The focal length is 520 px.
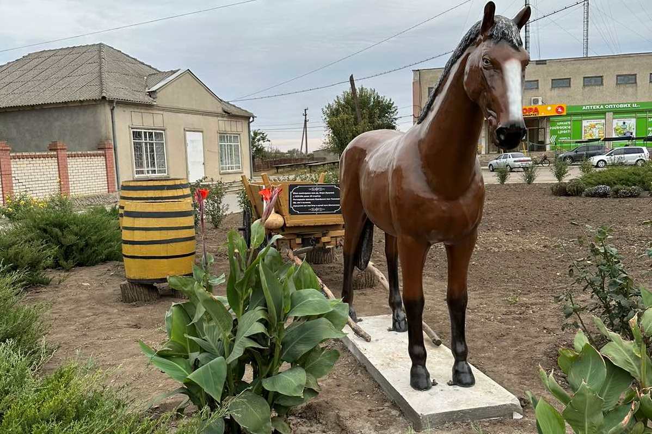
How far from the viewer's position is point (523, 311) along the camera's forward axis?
478 cm

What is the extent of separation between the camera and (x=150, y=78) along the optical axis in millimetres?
22047

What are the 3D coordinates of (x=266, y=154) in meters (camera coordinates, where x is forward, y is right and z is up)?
(51.34, -5.87, 6.19)

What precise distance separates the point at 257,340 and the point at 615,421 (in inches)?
62.3

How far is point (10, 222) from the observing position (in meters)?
9.33

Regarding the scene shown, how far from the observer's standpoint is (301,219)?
577cm

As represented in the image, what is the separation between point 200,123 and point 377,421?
21.5 m

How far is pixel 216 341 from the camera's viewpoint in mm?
2463

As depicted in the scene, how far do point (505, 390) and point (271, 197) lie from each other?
1746 mm

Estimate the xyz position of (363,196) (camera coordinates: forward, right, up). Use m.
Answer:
(3.71, 0.27, 0.15)

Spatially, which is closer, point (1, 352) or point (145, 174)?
point (1, 352)

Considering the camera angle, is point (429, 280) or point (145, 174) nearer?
point (429, 280)

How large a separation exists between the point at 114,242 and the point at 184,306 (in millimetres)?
5531

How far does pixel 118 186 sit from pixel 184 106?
4959mm

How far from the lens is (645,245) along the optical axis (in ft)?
23.4

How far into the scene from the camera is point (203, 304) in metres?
2.39

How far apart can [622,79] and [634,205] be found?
3664 centimetres

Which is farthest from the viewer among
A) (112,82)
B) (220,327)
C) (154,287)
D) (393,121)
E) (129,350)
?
(393,121)

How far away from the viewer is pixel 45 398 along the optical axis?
205 centimetres

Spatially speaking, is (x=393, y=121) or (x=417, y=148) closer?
(x=417, y=148)

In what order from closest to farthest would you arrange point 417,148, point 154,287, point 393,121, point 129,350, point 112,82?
point 417,148, point 129,350, point 154,287, point 112,82, point 393,121

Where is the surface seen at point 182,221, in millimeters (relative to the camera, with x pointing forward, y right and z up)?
(5324, -1484, -42)

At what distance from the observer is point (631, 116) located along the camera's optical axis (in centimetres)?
4100
